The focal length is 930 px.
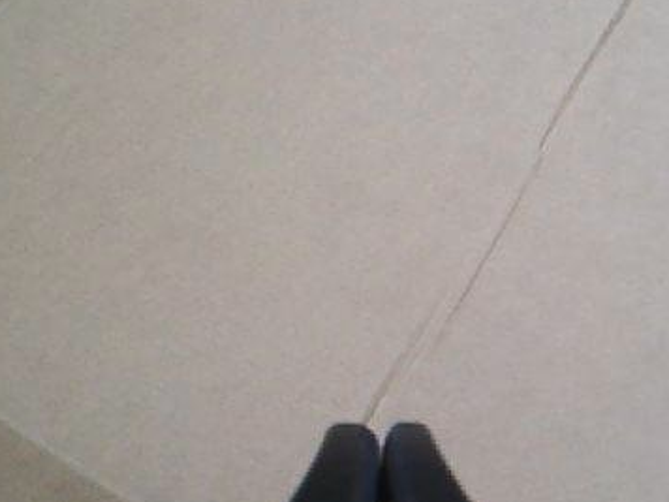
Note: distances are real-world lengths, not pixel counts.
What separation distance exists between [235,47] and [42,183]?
0.270ft

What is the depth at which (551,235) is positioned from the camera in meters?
0.299

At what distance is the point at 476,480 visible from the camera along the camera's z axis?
0.260 meters

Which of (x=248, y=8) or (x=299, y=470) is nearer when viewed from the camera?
(x=299, y=470)

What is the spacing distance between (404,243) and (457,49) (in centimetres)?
8.4

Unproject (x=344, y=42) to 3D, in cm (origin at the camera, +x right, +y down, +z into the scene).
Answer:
(0.4, -7.5, 33.3)

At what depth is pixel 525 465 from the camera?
0.262 metres

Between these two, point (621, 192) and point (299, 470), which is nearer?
point (299, 470)

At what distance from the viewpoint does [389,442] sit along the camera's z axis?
0.112 metres

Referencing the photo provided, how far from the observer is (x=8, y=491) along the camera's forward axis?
251mm

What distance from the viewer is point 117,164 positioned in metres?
0.302

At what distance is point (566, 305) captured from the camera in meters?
0.288

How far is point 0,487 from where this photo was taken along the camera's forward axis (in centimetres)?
25.1

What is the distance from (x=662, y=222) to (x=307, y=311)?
0.122 meters

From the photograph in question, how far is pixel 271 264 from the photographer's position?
0.944ft

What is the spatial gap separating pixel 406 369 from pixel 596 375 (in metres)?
0.057

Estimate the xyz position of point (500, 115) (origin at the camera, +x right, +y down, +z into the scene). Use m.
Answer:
(0.058, -0.047, 0.322)

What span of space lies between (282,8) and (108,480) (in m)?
0.178

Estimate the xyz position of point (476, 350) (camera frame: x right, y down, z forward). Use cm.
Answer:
(4.3, 3.0, 27.8)

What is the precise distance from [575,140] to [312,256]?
10.3cm
